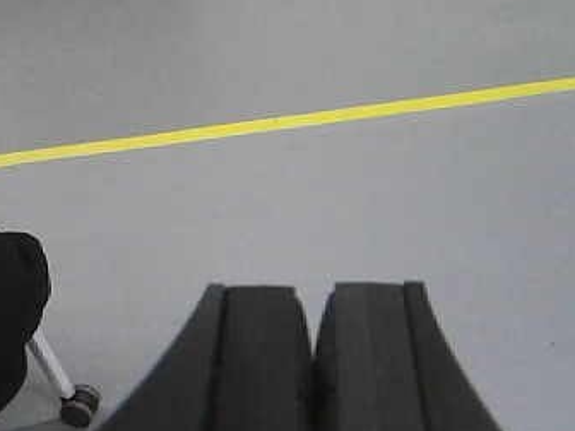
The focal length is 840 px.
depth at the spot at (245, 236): 159 cm
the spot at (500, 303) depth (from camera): 135 cm
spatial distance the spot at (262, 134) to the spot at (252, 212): 29 cm
